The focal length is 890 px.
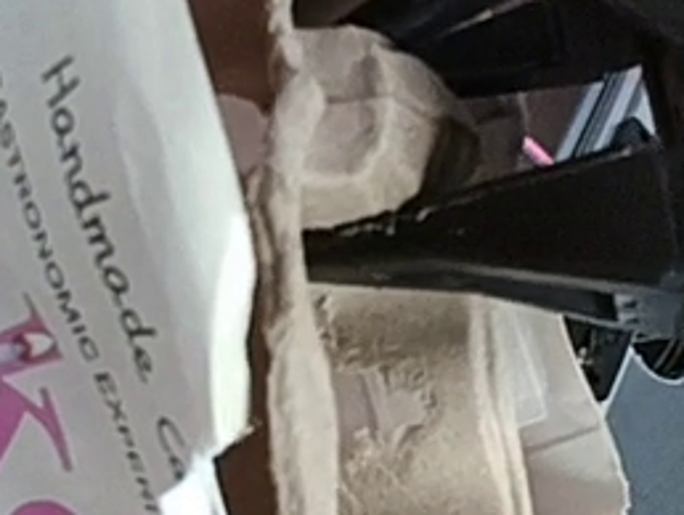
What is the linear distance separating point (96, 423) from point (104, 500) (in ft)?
0.04

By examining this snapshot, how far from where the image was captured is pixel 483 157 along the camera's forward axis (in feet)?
0.54

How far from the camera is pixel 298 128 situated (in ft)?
0.40

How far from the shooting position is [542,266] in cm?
13.1

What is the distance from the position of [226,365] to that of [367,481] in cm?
9.0

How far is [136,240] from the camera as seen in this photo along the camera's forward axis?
99 millimetres

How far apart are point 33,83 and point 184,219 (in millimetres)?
30

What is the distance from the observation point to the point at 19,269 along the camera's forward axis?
0.365 feet

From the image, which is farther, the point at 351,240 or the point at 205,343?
the point at 351,240

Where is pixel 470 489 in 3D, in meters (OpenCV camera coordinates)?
(0.025, 0.045, 0.170)

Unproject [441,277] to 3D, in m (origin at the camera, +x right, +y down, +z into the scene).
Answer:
(0.016, 0.003, 0.145)

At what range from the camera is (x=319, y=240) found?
0.507 ft

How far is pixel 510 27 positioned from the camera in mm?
176

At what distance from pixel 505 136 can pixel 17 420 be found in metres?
0.11

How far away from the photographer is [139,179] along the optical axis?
0.10m

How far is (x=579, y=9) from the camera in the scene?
0.16 meters

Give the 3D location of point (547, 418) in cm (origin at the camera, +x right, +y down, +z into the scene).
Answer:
(4.8, 3.7, 20.3)

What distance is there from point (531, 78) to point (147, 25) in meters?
0.10

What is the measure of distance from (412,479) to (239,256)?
9.2 cm

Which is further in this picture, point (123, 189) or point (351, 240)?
point (351, 240)
